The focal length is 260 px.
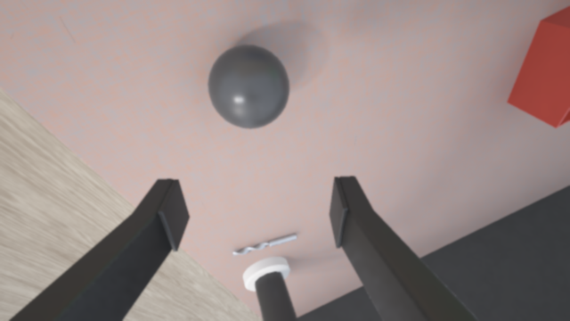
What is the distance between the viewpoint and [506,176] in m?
0.64

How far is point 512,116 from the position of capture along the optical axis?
1.520 feet

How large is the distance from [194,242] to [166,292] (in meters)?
1.89

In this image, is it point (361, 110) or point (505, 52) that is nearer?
point (361, 110)

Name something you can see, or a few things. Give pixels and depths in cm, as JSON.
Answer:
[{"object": "ball", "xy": [248, 86], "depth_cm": 18.4}]

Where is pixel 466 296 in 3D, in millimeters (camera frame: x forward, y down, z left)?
(749, 389, -519)

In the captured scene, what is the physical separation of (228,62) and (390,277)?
0.17 meters

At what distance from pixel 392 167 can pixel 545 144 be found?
0.45m

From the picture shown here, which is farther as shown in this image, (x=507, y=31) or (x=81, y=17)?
(x=507, y=31)

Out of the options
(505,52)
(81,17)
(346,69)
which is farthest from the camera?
(505,52)

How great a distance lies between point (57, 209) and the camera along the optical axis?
1.15m

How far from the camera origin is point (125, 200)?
4.087 feet

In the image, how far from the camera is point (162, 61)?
211 mm

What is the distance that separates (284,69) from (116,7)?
0.404 feet

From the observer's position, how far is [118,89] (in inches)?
8.40

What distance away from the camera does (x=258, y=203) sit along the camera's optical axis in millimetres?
374

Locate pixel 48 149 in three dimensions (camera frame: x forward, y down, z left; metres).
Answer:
(0.973, -0.041, 0.880)

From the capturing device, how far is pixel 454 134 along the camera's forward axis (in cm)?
43.5
